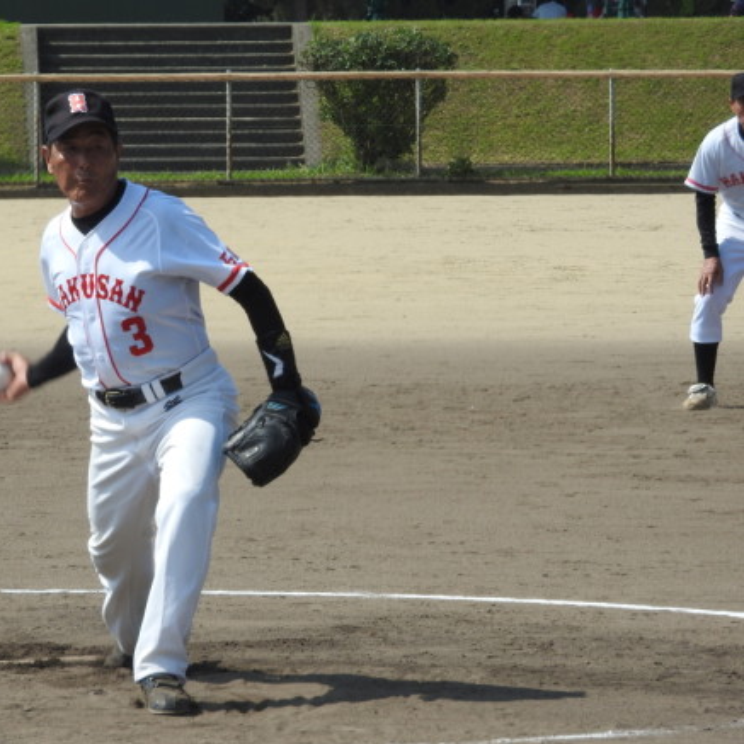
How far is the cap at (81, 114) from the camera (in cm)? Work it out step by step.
Endpoints: (41, 120), (116, 120)
Physical span ≈ 18.0 cm
Span in pixels = 116 − 41 = 75 px
Focal length ≈ 7340 px
Depth = focal length × physical span ÷ span in pixels = 7340 × 18.0 ÷ 75 = 1761.6 cm
